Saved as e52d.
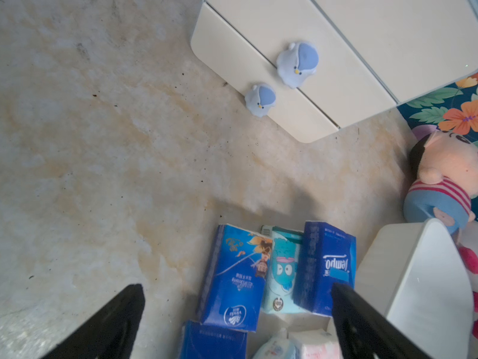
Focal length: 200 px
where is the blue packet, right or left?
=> right
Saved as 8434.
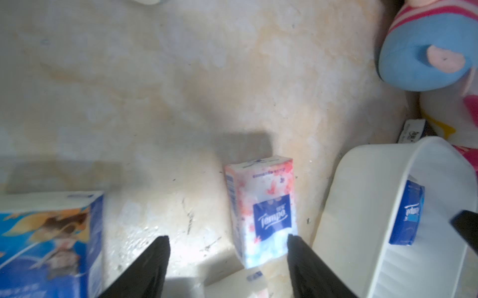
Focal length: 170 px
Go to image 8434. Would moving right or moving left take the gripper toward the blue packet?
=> right
